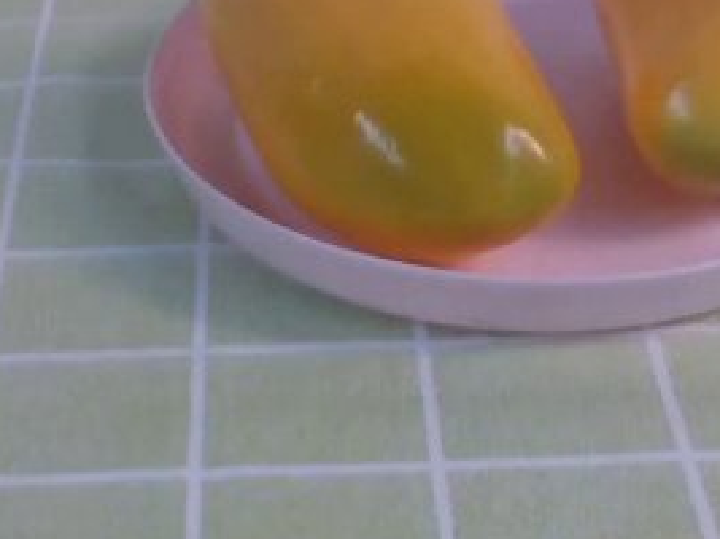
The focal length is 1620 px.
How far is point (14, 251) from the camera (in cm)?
38.9
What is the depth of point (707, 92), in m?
0.347
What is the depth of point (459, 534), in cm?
30.6
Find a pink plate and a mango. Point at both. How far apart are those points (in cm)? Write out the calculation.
Pink plate: pixel (640, 251), depth ≈ 36.8 cm
Mango: pixel (381, 76), depth ≈ 33.8 cm
Difference across the image ≈ 6.9 cm
Depth difference = 36.8 - 33.8 = 3.0 cm
Total distance = √(difference across the image² + depth difference²) = √(6.9² + 3.0²) = 7.5 cm
